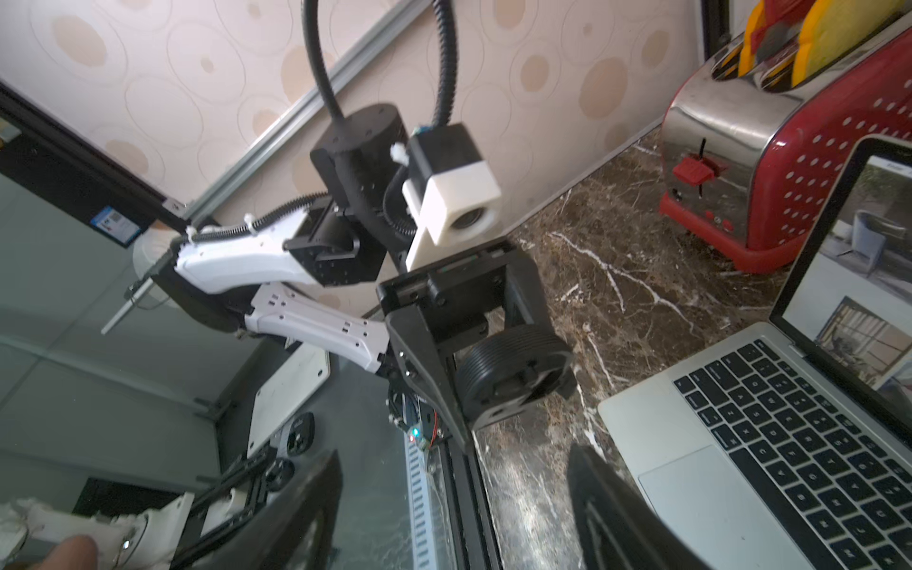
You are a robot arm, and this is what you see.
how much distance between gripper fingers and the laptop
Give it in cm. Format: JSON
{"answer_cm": 38.9}
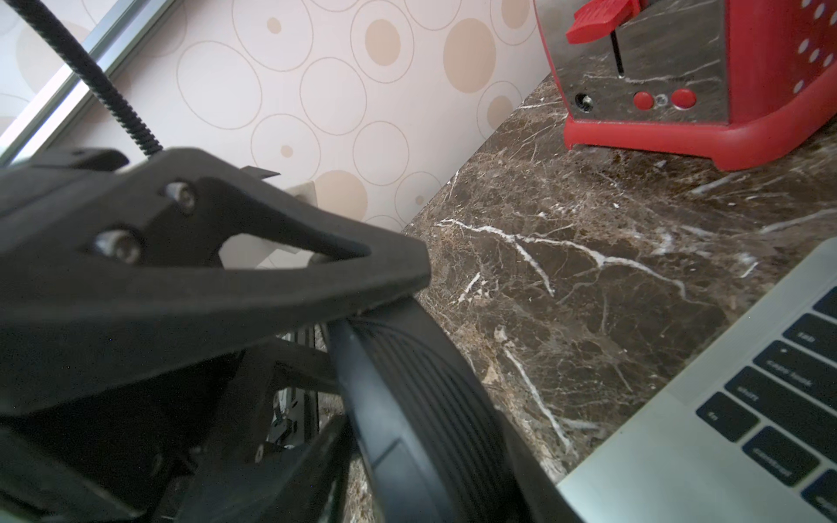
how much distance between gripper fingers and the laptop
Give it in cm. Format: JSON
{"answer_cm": 15.6}
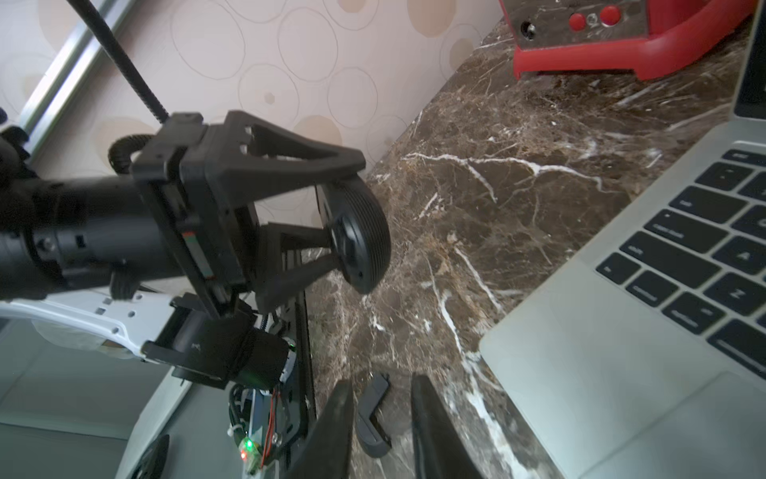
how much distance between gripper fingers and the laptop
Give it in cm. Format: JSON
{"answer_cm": 14.3}
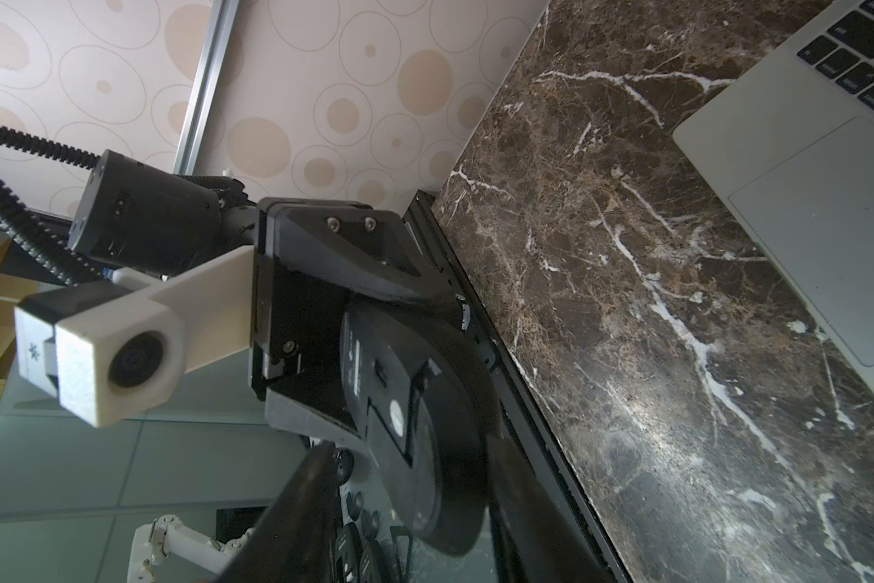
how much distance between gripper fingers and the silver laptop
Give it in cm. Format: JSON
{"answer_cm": 36.3}
